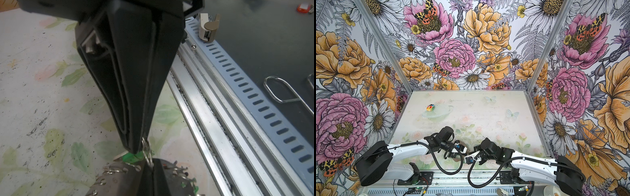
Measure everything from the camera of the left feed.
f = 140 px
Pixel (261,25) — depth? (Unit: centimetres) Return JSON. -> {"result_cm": 29.7}
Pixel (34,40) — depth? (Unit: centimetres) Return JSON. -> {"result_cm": 31.0}
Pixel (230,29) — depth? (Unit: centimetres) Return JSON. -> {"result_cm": 29.5}
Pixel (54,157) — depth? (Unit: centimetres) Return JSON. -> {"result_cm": 18.2}
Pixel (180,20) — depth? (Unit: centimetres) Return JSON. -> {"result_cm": 7.5}
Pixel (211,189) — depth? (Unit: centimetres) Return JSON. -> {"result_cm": 16.1}
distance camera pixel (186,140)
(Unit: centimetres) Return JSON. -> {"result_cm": 18.7}
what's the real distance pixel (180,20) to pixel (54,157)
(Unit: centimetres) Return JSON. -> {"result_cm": 21.7}
